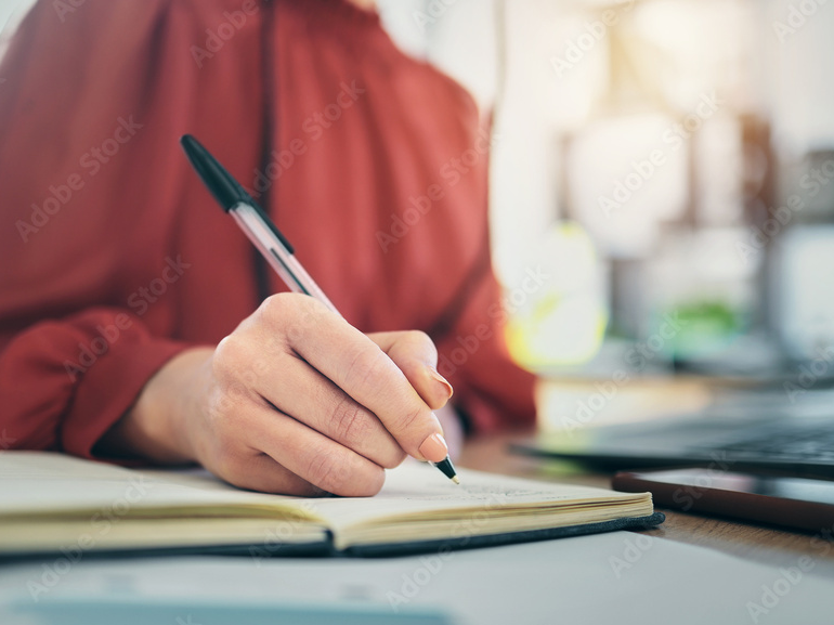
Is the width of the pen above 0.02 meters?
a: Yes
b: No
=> b
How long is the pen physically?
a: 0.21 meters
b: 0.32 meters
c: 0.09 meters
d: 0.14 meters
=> d
